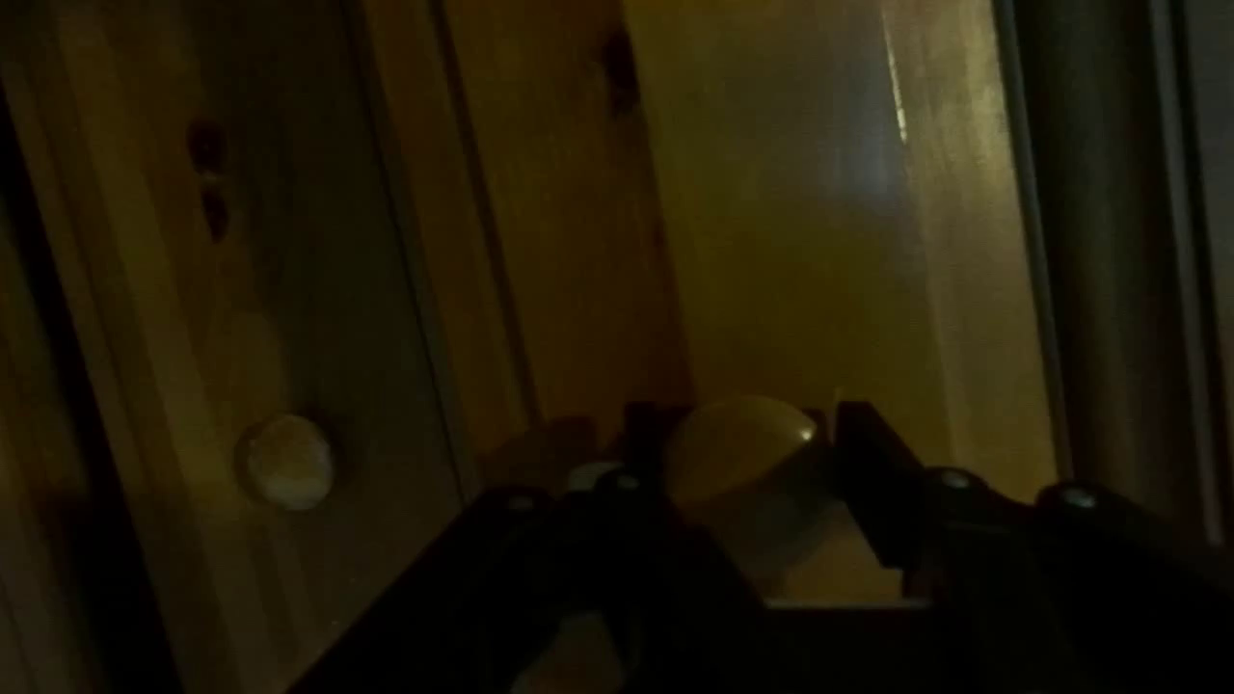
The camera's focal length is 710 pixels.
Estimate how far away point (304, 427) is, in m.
0.333
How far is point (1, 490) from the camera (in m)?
0.360
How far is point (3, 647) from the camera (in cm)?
36.1
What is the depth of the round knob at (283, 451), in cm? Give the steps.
Real size ≈ 4.6 cm
Endpoints: (266, 421), (314, 506)
Size in pixels = √((314 − 266)² + (506 − 421)²) = 98 px
Distance = focal length × real size / size in pixels = 710 × 4.6 / 98 = 33.3 cm
